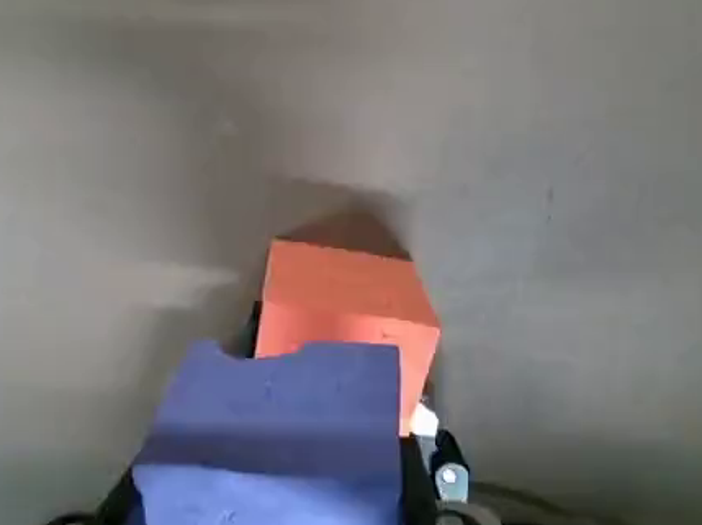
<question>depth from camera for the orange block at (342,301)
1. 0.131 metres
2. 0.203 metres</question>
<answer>2</answer>
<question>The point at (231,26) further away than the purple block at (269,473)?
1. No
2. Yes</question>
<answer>2</answer>
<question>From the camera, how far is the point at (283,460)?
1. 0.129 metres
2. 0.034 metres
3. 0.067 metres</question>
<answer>1</answer>
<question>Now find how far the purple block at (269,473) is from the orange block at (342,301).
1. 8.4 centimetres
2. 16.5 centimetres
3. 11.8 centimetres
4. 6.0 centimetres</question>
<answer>1</answer>
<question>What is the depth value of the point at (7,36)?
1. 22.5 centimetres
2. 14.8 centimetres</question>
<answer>1</answer>
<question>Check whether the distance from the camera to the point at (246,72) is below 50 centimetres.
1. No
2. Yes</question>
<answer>2</answer>
